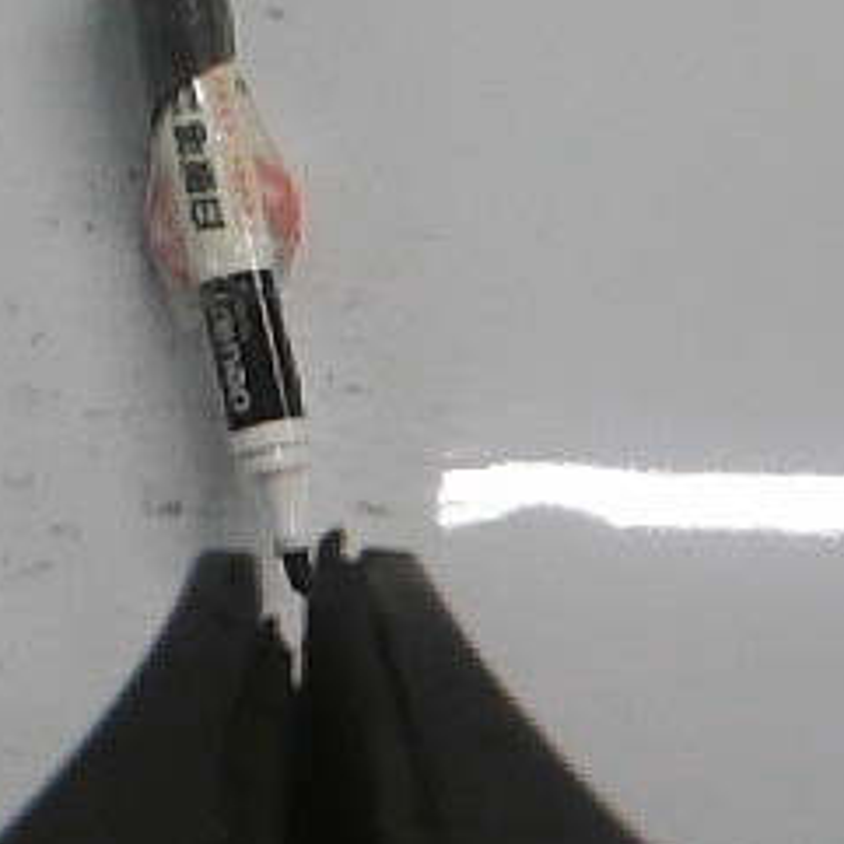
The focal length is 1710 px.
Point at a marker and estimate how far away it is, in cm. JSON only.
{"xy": [222, 187], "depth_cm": 31.6}
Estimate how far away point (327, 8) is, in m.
0.349
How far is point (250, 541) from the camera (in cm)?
33.0
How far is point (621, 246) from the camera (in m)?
0.341
